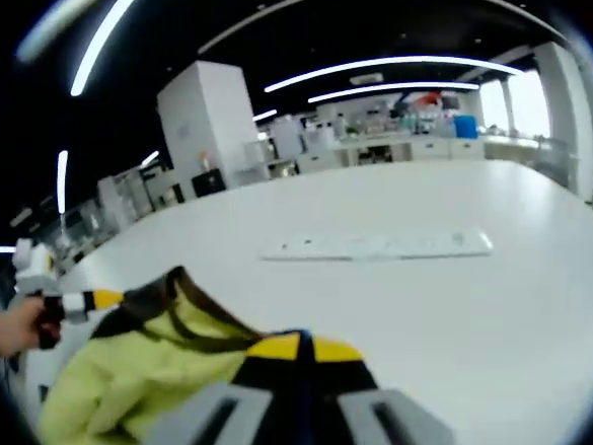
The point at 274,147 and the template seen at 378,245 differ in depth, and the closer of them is the template seen at 378,245.
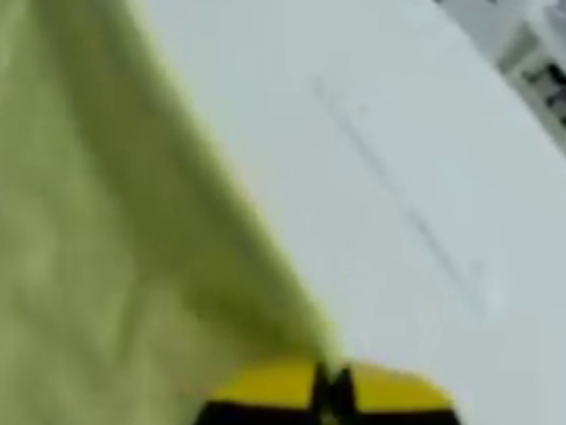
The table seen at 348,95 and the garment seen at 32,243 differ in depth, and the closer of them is the garment.
